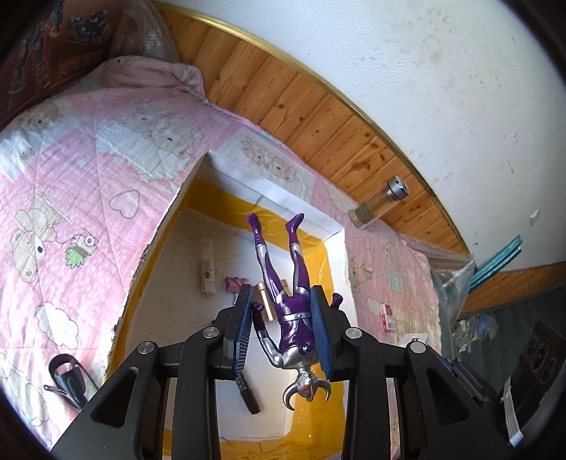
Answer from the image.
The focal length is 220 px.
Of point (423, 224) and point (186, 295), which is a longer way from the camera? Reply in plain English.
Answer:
Out of point (423, 224) and point (186, 295), the one further from the camera is point (423, 224).
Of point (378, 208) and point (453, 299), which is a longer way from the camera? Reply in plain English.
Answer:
Out of point (378, 208) and point (453, 299), the one further from the camera is point (453, 299).
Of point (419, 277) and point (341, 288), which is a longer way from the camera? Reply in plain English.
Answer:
Out of point (419, 277) and point (341, 288), the one further from the camera is point (419, 277).
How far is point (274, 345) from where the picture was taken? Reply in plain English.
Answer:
Point (274, 345) is at a depth of 10.7 cm.
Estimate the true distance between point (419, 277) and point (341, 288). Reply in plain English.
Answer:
The distance of point (419, 277) from point (341, 288) is about 67.2 cm.
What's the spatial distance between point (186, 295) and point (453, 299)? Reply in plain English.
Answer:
The distance of point (186, 295) from point (453, 299) is about 123.5 cm.
